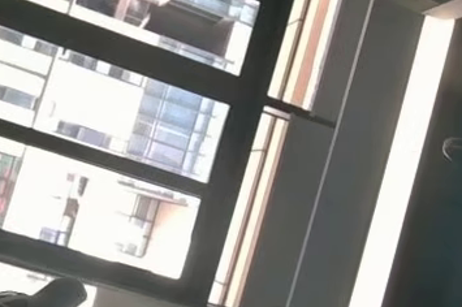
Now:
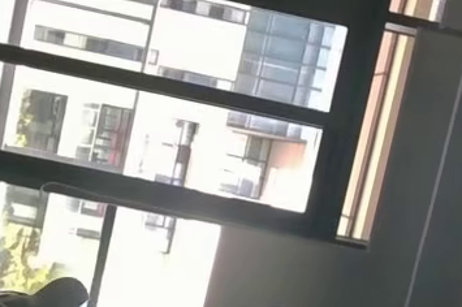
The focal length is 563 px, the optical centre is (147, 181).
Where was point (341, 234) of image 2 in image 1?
[213, 302]
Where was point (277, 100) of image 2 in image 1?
[163, 167]
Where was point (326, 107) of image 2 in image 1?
[205, 178]
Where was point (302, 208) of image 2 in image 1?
[177, 275]
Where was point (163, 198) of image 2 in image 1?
[40, 255]
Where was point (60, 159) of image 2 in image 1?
out of view
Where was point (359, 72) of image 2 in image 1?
[238, 147]
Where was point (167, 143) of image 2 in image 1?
[55, 196]
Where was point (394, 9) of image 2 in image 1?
[273, 94]
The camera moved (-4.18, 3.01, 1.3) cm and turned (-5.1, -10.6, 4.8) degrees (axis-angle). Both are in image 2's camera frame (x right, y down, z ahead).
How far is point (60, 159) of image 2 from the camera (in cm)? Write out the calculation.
Match in image 1: out of view, so can't triangulate
Estimated depth ≈ 191.9 cm
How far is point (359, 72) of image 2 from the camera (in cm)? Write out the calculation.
Match in image 1: (238, 147)
Lens distortion: small
With the camera's turn undone = (238, 147) rotated by (5.1, 10.6, -4.8) degrees = (345, 81)
Disparity in x = 345 - 359 = -14 px
Pixels from centre = 345 - 147 = 198 px
Depth = (focal length × move right - pixels from centre × move ahead) / disparity = (563 × (-4.18) - 198 × 1.3) / (-14) = (-2353.34 - 257.4) / (-14) = -2610.74 / (-14) = 186.5 cm
